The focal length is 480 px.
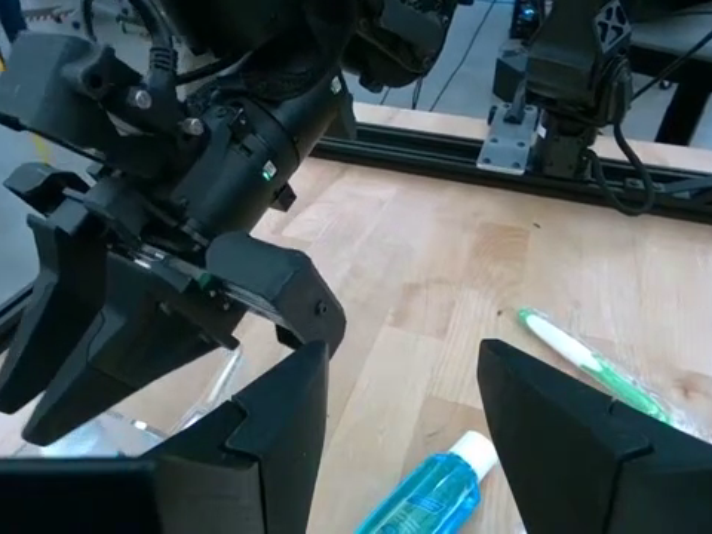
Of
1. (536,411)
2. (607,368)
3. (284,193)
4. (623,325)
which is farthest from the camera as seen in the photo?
(623,325)

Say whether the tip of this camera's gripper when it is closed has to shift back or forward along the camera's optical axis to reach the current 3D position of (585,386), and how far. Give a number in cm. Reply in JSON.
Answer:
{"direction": "back", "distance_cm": 2.9}

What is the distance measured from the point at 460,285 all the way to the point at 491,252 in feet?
0.176

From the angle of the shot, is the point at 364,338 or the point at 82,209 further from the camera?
the point at 364,338

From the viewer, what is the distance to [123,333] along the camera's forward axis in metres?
0.170

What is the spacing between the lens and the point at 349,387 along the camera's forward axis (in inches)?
12.50

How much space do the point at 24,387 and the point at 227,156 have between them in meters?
0.123

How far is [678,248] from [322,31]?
0.382 metres

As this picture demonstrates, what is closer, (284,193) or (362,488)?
(284,193)

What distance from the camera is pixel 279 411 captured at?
71 mm

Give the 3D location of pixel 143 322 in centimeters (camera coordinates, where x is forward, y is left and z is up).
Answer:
(17.2, 7.7, -2.0)

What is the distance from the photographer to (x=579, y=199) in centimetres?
48.2

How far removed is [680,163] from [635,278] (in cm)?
23.1

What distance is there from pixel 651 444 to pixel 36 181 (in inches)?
9.49

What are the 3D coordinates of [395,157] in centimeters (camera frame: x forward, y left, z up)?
(53.5, -4.3, 12.1)

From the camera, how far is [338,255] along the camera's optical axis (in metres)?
0.427

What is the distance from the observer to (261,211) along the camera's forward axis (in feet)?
0.682

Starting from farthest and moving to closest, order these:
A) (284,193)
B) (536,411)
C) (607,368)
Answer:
(607,368) > (284,193) > (536,411)

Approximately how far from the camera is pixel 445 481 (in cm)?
24.8

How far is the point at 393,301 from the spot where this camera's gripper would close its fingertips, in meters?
0.271

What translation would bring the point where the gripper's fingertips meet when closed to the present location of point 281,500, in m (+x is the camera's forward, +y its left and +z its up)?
(-0.041, 0.021, -0.013)

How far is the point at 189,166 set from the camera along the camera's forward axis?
18.5 centimetres

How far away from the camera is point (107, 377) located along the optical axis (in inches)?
6.84

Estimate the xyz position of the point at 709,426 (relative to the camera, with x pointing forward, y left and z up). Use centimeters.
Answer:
(29.0, -21.7, -9.8)

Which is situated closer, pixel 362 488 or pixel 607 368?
pixel 362 488

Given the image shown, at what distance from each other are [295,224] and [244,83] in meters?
0.265

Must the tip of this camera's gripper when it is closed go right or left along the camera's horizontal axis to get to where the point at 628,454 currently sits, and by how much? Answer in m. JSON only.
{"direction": "right", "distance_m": 0.023}
